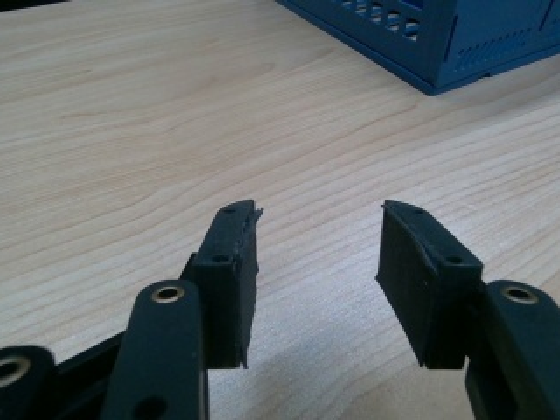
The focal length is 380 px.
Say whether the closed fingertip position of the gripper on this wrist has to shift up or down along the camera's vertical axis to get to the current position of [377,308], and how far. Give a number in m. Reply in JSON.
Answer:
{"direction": "down", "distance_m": 0.027}

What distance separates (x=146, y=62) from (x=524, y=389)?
28.9 centimetres

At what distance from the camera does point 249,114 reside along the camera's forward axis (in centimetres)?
22.1

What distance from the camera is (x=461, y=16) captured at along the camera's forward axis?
0.668 feet

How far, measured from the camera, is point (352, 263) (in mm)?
147

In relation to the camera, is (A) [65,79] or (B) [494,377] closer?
(B) [494,377]

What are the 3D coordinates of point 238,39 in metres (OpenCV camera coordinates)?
(-0.032, -0.133, 0.297)

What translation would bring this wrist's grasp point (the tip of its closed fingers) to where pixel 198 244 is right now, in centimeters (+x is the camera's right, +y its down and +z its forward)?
(-4.3, 0.6, 4.2)

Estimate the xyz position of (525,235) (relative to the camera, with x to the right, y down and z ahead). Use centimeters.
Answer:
(10.0, 1.0, 15.3)

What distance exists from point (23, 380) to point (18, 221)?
14.3 centimetres

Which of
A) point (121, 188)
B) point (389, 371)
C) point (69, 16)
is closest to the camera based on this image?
point (389, 371)

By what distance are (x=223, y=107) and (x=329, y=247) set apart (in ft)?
0.395

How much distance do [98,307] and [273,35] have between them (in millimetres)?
245

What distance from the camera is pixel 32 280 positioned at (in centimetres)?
14.6

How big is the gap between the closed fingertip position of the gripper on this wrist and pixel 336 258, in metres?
0.039

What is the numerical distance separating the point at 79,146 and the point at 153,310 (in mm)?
174

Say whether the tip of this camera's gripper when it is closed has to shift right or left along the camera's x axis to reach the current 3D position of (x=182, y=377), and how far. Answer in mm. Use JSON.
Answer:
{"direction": "left", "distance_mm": 23}

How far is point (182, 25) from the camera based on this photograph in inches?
12.64

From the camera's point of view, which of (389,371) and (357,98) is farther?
(357,98)

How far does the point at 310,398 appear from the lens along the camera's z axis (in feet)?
0.372

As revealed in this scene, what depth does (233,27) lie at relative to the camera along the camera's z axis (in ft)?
1.035

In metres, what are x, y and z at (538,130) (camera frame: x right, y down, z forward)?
(0.139, -0.043, 0.202)

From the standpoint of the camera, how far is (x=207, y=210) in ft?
0.553

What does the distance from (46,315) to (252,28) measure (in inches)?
10.35

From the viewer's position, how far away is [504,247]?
14.9cm

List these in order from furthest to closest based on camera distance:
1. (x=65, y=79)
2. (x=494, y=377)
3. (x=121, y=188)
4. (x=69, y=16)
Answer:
(x=69, y=16)
(x=65, y=79)
(x=121, y=188)
(x=494, y=377)

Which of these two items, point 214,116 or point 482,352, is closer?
point 482,352
